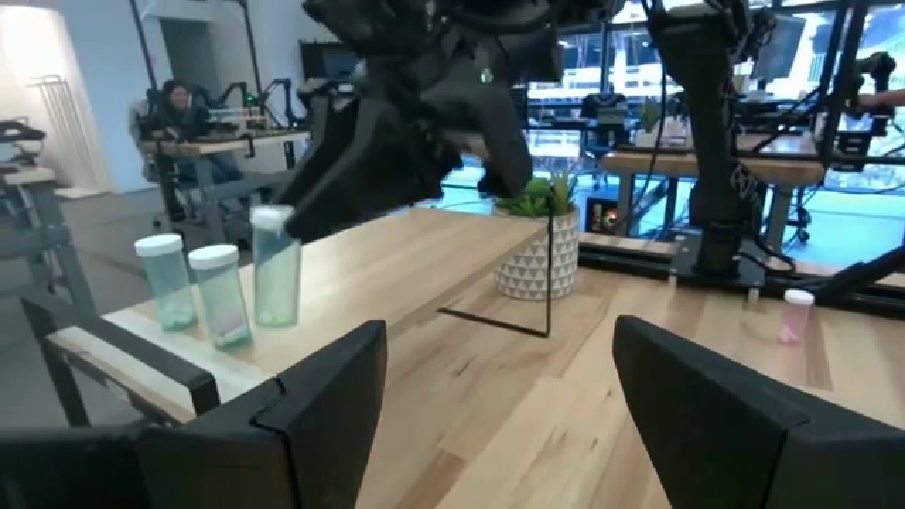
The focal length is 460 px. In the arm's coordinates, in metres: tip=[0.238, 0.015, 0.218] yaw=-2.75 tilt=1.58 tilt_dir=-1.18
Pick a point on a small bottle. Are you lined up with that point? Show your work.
Small bottle: at (215, 259)
Going straight down, the gripper lands: below the picture
Gap right in the picture ≈ -0.152 m
Gap up in the picture ≈ 0.155 m
Picture right, in the arm's axes = (cos(yaw), sin(yaw)) = (cos(-2.75), sin(-2.75)) = (-0.924, -0.382)
Picture up, in the arm's axes = (-sin(yaw), cos(yaw)) = (0.382, -0.924)
Move = gap right × picture right + gap up × picture up = -0.152 × (-0.924, -0.382) + 0.155 × (0.382, -0.924) = (0.200, -0.085) m
Goal = tip + move = (0.238, 0.015) + (0.200, -0.085) = (0.438, -0.070) m
Length of the move = √(0.200² + (-0.085)²) = 0.217 m
Lined up (within 0.02 m)? 0.217 ≥ 0.02, so no
